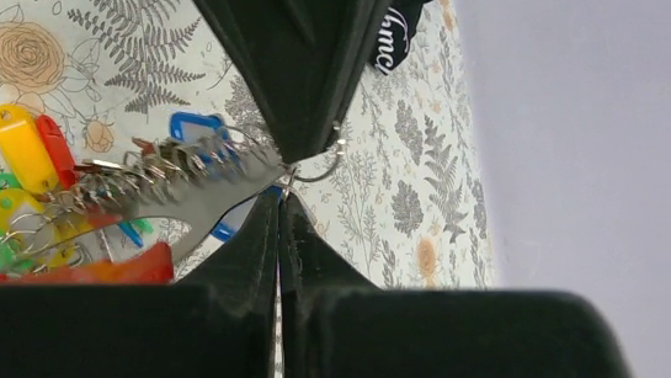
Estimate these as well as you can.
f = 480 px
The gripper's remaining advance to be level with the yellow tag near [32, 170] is 4.6 centimetres.
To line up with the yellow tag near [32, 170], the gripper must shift left.
